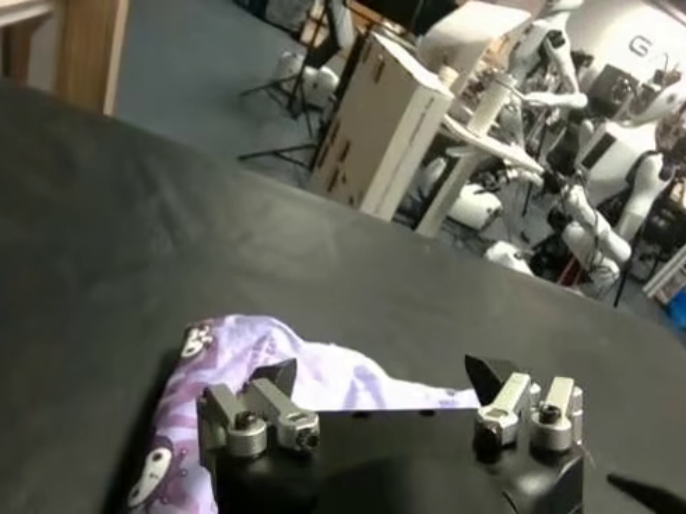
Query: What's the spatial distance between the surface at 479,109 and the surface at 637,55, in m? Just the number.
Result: 6.708
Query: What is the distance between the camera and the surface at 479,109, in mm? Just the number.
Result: 1358
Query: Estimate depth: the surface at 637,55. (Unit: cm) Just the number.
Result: 631.1
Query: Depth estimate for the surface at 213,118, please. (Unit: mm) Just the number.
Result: 2724
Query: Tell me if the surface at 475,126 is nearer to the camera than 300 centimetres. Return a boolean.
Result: True
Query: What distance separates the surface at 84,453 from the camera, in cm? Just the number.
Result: 24.5
